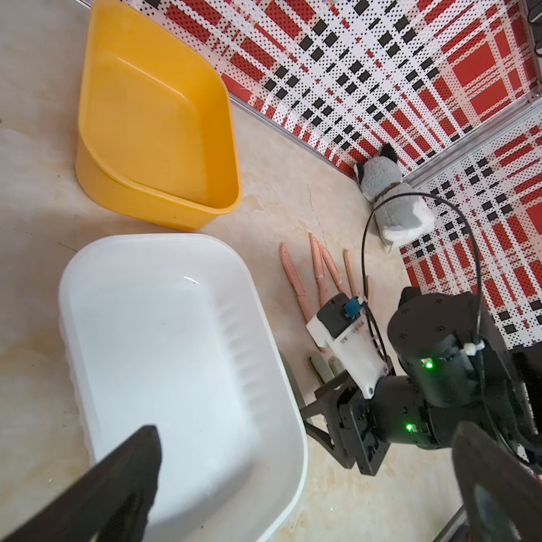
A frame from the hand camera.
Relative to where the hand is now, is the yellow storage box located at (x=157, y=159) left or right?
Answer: Going by the photo, left.
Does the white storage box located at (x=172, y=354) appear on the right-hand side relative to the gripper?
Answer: No
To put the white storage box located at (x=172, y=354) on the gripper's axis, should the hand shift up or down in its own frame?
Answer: The gripper should go down.
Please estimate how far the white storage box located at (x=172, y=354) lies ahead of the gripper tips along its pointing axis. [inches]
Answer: Still 6.6 inches.
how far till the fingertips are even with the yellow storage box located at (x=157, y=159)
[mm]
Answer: 330 millimetres ahead.
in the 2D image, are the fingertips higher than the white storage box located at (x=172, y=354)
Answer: No.
